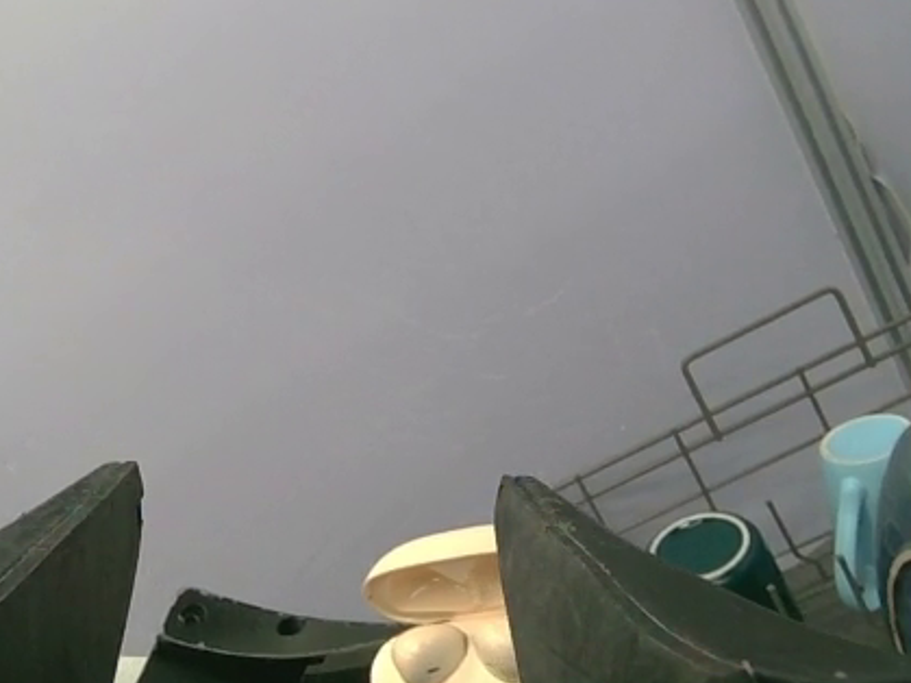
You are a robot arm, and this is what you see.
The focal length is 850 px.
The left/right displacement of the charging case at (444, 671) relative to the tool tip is 1.1 inches right.
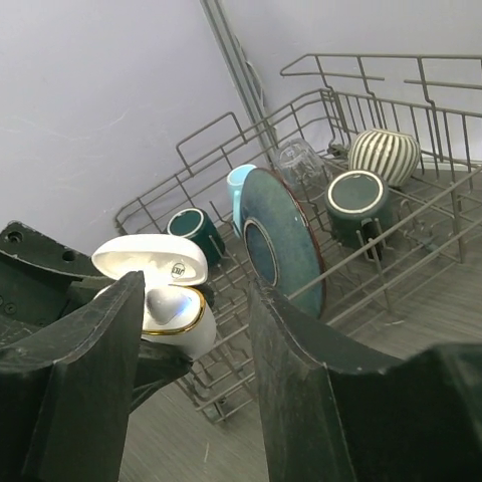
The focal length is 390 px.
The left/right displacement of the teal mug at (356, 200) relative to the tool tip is 8.2 inches right.
